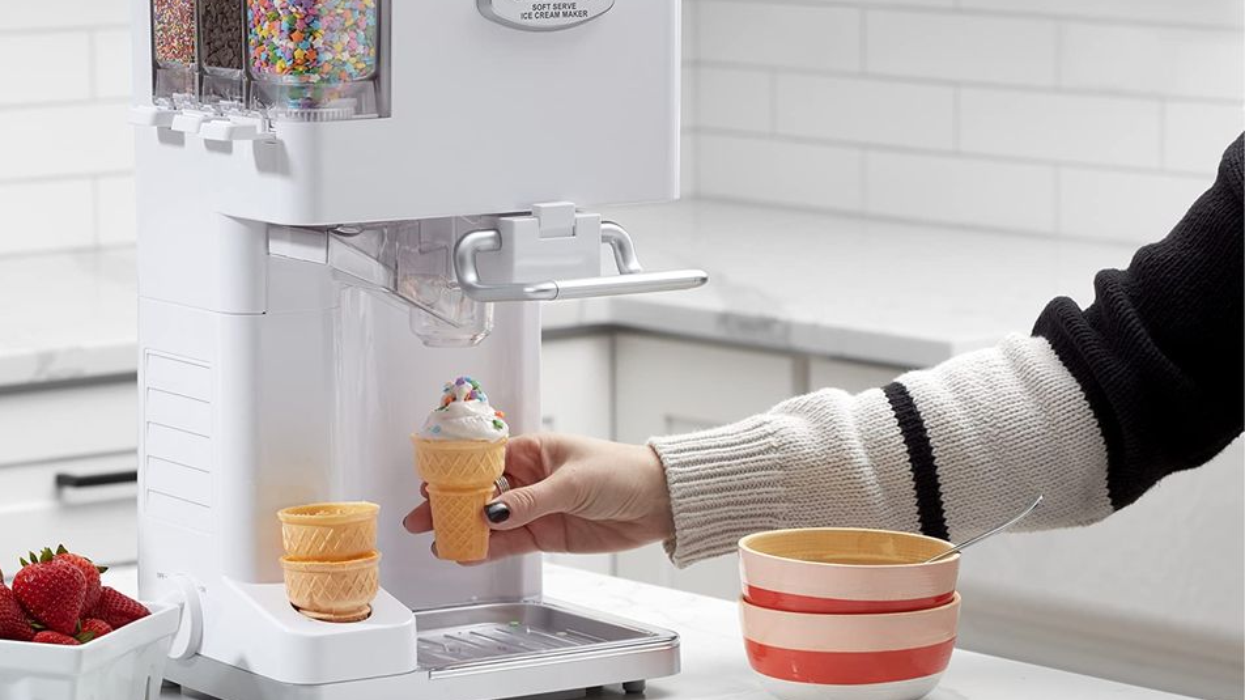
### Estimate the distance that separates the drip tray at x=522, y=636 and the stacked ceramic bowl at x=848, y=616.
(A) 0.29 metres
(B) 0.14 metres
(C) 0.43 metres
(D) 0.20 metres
(D)

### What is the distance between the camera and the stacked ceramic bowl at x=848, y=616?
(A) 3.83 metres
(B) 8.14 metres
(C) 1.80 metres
(C)

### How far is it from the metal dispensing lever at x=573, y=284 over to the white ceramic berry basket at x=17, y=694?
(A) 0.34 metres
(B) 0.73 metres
(A)

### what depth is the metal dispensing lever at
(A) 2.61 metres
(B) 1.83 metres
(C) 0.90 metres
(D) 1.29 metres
(B)

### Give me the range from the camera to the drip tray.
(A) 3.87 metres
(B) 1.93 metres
(B)

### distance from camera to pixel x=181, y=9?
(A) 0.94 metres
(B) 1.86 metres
(B)

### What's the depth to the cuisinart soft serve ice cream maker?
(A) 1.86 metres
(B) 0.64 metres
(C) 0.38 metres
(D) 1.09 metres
(A)

